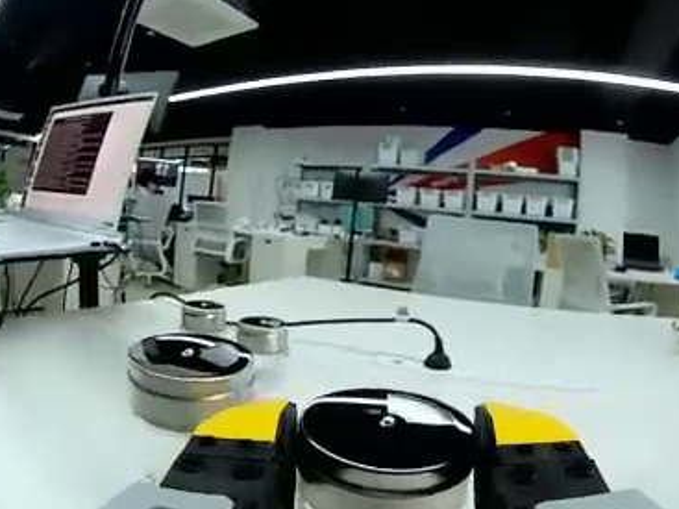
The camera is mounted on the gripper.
the spot at column 415, row 358 or the spot at column 319, row 132 nearer to camera
=> Should be the spot at column 415, row 358.
Based on this photo, what's the distance between the spot at column 524, row 322 and the spot at column 415, row 358?
=> 392 millimetres
Tell me the distance from the camera to the spot at column 135, row 263.
=> Somewhere near 2464 millimetres.
Is the separation between the spot at column 524, row 322 and the camera under 500 millimetres?
=> no
what depth is the spot at column 678, row 484 at
=> Looks like 177 millimetres.
Tell me if the spot at column 617, row 402 is beyond 210 millimetres from the camera.
=> yes
What distance separates the spot at column 250, row 202 from the camera?
=> Approximately 5506 millimetres.
